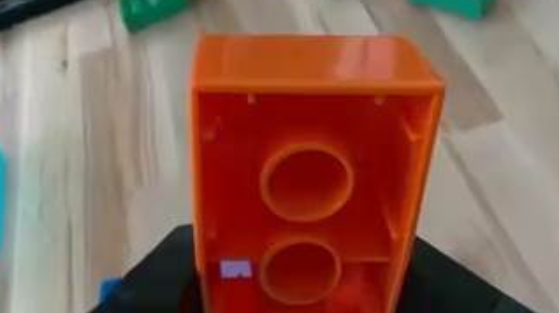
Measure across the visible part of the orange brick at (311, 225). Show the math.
True span ≈ 3.2 cm
Opposite edges: (194, 225), (415, 225)
Apparent span = 415 − 194 = 221 px
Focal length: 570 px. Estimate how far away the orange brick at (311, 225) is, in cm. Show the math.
Depth = focal length × true span / apparent span = 570 × 3.2 / 221 = 8.3 cm
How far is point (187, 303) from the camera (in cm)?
8.0
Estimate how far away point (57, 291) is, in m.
0.380
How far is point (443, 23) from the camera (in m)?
0.428
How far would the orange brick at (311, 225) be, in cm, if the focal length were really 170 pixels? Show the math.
Depth = focal length × true span / apparent span = 170 × 3.2 / 221 = 2.5 cm
